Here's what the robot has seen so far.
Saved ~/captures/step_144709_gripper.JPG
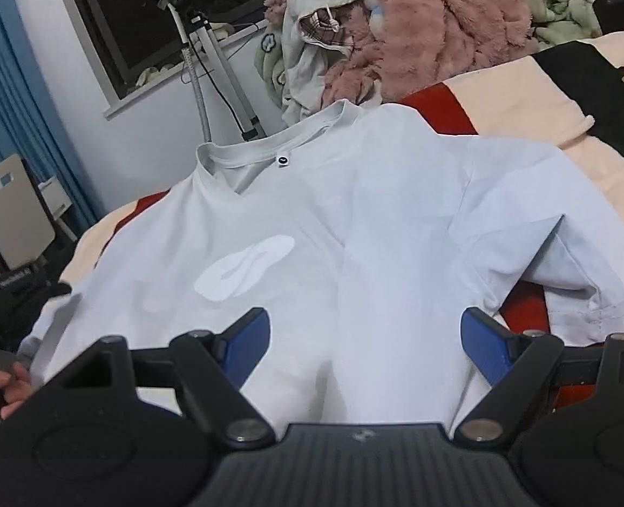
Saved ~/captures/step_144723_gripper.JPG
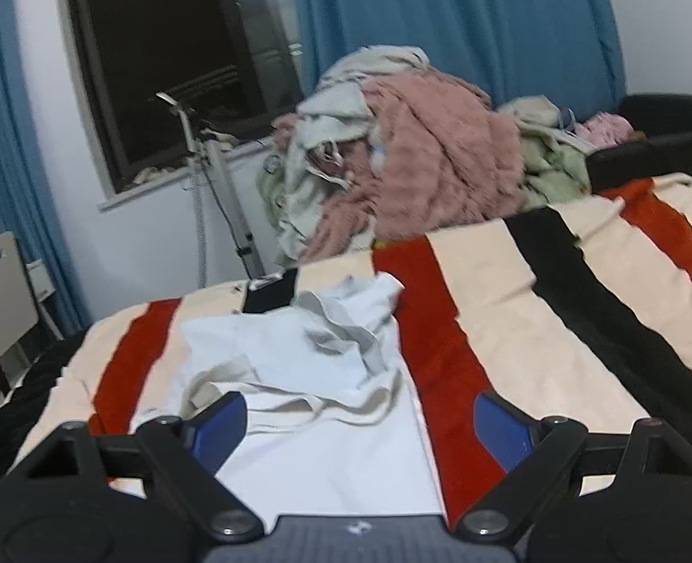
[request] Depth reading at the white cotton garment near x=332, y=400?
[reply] Around 0.36 m.
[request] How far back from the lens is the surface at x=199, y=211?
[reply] Around 1.45 m.
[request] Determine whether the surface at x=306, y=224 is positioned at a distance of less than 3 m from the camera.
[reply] Yes.
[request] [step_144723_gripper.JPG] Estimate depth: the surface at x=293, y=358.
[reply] Around 0.45 m.
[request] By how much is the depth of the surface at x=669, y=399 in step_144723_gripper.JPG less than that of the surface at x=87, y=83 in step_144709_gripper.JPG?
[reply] 1.23 m.
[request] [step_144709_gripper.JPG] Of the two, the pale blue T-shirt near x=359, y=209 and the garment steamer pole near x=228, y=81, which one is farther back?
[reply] The garment steamer pole.
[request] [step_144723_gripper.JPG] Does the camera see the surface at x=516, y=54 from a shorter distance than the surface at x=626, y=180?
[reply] No.
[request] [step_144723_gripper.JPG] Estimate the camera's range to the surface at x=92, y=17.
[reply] Around 1.47 m.
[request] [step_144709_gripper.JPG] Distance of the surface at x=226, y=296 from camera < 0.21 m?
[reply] No.
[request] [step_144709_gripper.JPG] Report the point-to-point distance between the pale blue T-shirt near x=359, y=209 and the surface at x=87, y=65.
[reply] Around 1.75 m.
